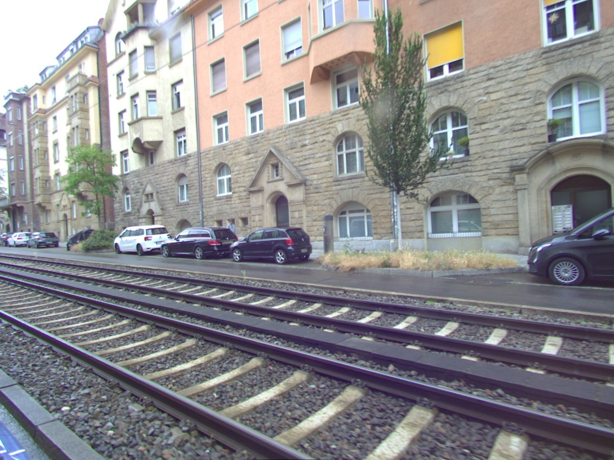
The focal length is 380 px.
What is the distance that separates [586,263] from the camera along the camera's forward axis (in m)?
8.90

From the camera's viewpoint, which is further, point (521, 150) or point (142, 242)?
point (142, 242)

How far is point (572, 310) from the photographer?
901 centimetres

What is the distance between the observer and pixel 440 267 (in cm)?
1128

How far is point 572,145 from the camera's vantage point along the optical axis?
12.9 meters

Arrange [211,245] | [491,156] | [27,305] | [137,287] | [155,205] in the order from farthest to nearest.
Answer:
1. [155,205]
2. [211,245]
3. [491,156]
4. [137,287]
5. [27,305]

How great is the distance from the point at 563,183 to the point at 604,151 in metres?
1.50

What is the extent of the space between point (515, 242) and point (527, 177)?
2247mm

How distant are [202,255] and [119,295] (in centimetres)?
922

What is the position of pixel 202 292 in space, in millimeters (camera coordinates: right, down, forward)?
(-2671, 1561, 9680)

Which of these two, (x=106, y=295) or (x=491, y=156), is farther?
(x=491, y=156)

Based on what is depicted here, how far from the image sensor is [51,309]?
798 cm

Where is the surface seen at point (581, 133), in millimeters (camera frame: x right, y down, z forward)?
(9055, -3097, 13094)

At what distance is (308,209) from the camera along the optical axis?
19745 millimetres

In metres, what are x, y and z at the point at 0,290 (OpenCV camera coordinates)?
(-8.83, 1.71, 10.65)

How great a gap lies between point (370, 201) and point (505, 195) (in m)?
5.47

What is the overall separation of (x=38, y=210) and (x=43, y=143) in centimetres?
770

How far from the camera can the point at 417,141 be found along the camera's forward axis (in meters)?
12.1

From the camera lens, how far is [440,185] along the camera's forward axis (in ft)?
51.0

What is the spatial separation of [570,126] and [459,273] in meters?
7.09

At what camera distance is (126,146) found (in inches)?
1246

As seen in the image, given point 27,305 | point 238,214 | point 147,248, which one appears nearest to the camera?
point 27,305

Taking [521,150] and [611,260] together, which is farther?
[521,150]
